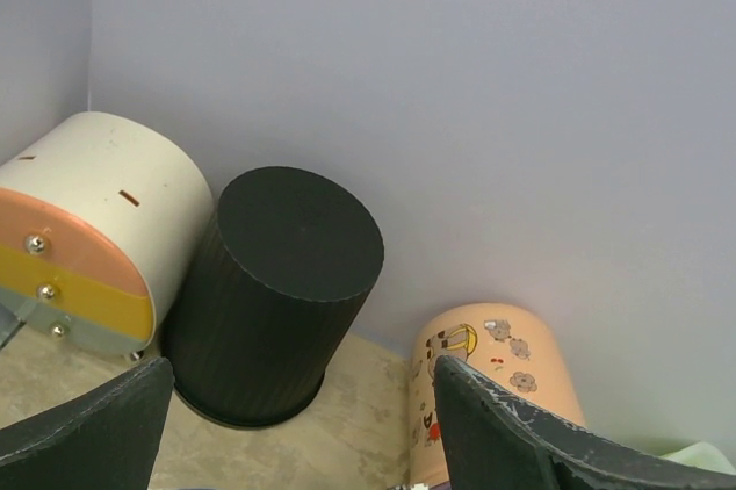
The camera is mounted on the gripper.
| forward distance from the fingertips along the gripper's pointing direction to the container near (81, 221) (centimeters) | 27 |
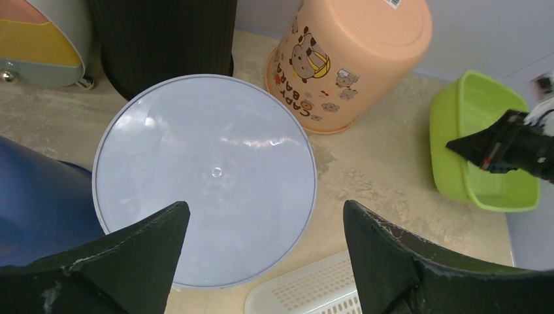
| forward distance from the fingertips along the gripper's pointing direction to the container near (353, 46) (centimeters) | 29 |
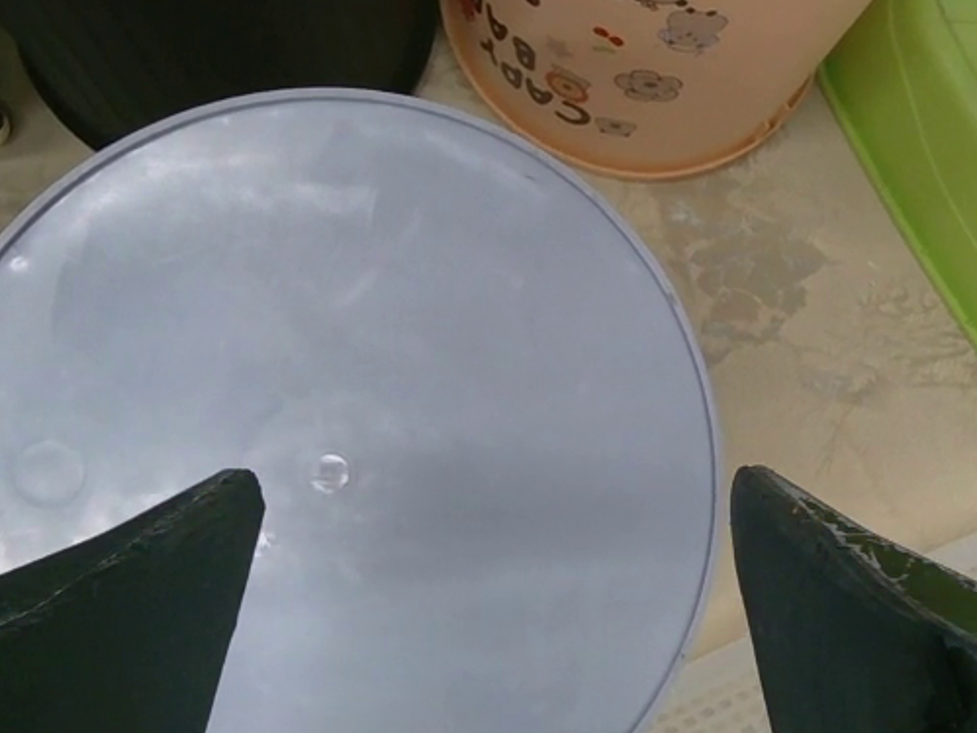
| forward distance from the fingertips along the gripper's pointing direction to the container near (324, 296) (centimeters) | 7 |
